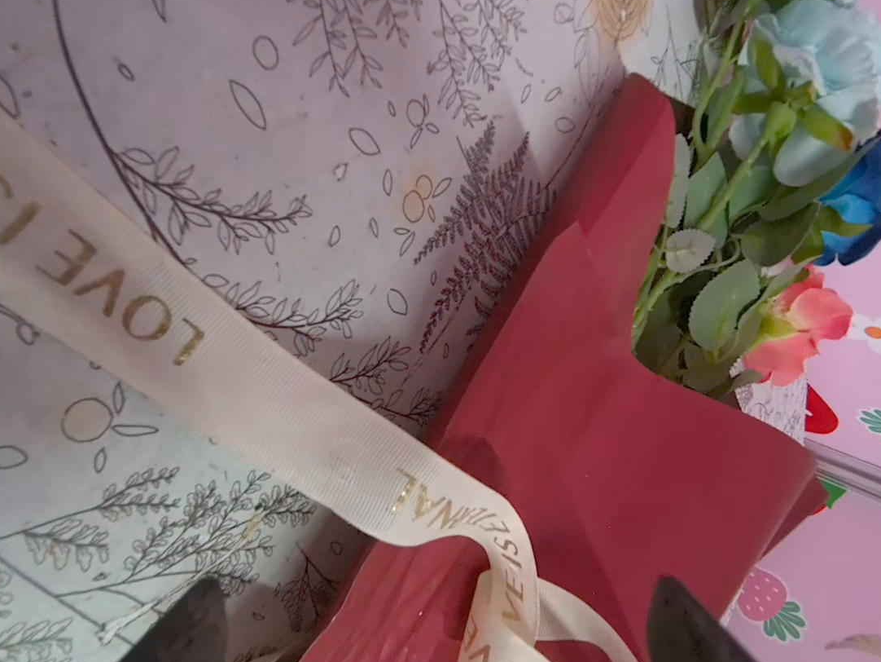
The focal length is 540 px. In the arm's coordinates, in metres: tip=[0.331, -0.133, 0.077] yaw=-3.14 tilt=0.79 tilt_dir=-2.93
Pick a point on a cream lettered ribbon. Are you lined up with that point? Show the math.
Cream lettered ribbon: pixel (19, 236)
Where the gripper would land if lowered vertically: (258, 452)
Error right in the picture ≈ -0.037 m
Error up in the picture ≈ 0.056 m
Picture right, in the arm's axes = (cos(yaw), sin(yaw)) = (cos(-3.14), sin(-3.14)) = (-1.000, -0.002)
Picture up, in the arm's axes = (-sin(yaw), cos(yaw)) = (0.002, -1.000)
Move = error right × picture right + error up × picture up = -0.037 × (-1.000, -0.002) + 0.056 × (0.002, -1.000) = (0.037, -0.056) m
New position = tip + move = (0.331, -0.133) + (0.037, -0.056) = (0.368, -0.189) m
Length of the move = √(0.037² + (-0.056)²) = 0.067 m
Lined up (within 0.02 m)? 0.067 ≥ 0.02, so no
